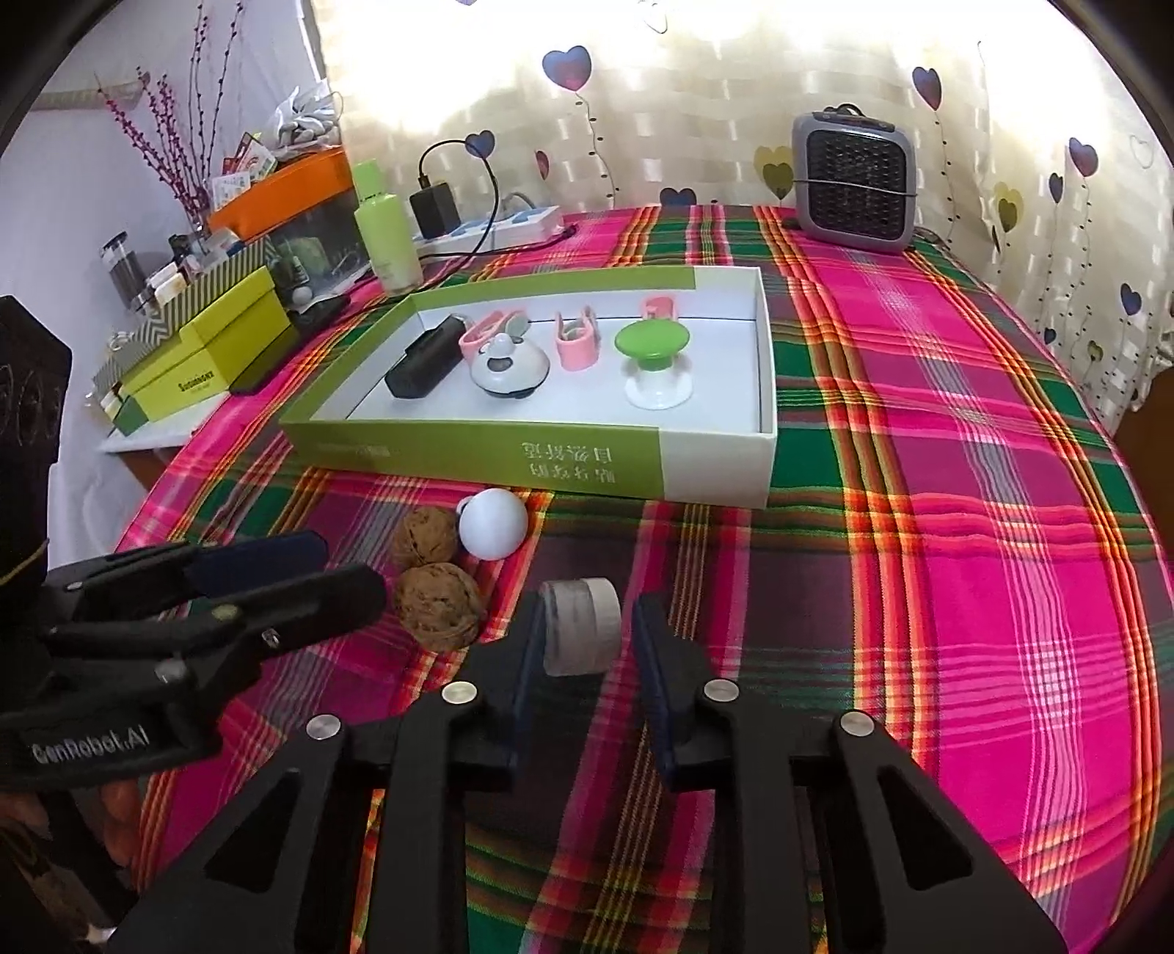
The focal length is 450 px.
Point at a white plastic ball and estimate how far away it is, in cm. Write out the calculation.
Location: (494, 525)
Endpoints: (492, 488), (492, 561)
Span in pixels = 561 - 488 = 73 px
Real span ≈ 2.5 cm
Distance from the camera = focal length * real span / span in pixels = 450 * 2.5 / 73 = 15.4 cm
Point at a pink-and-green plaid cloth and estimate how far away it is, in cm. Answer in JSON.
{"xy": [954, 514], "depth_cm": 13.1}
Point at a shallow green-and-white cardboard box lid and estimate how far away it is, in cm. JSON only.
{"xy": [720, 470], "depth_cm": 14.6}
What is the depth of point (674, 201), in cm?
46.9
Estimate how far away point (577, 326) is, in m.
0.25
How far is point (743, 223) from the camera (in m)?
0.39
